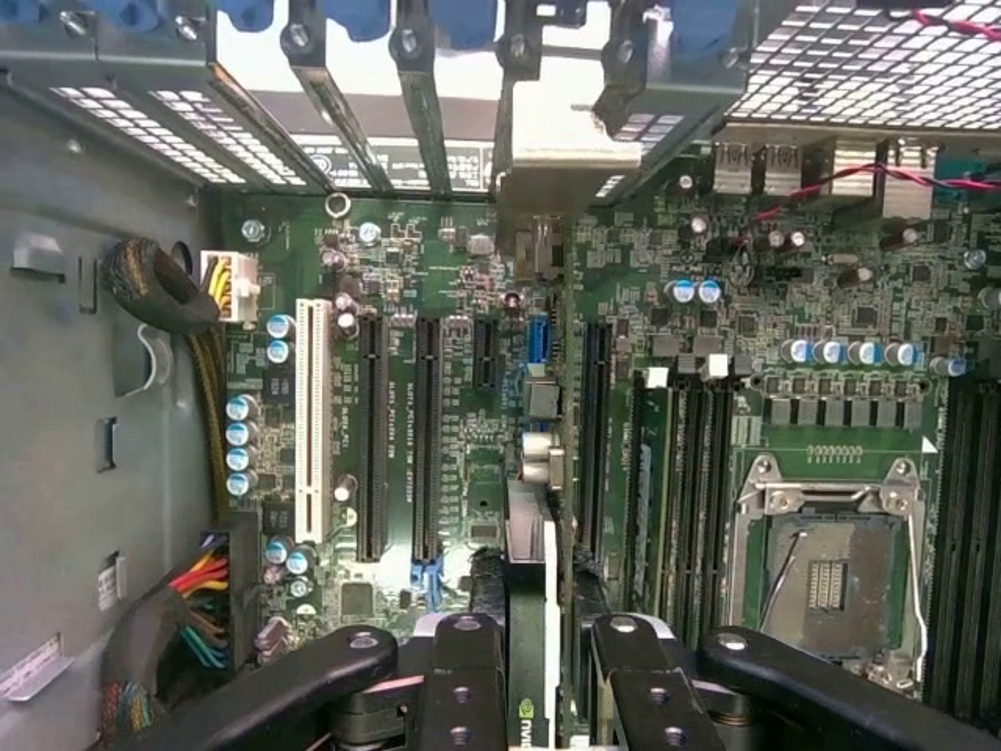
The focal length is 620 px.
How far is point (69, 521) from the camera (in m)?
0.152
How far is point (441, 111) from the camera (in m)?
0.139
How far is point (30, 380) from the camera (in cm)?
13.8
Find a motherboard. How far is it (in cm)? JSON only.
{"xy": [713, 395], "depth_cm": 22.8}
